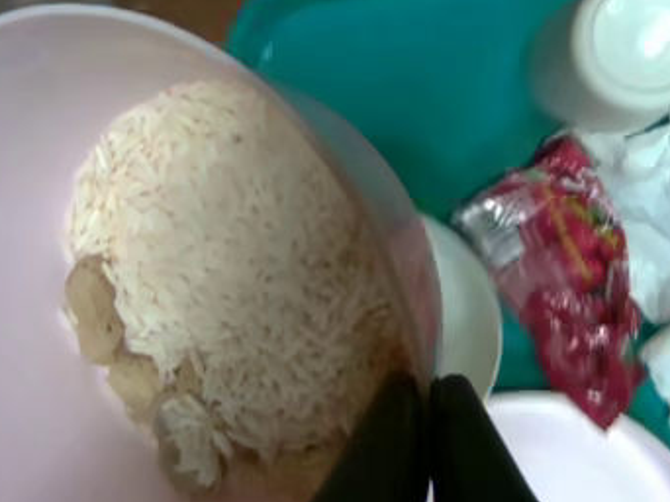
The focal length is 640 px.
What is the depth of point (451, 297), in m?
0.28
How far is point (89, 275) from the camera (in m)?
0.15
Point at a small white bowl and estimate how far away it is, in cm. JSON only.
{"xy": [471, 348], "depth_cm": 28.5}
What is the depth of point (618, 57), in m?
0.24
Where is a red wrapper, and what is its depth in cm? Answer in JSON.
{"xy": [539, 226], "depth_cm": 30.9}
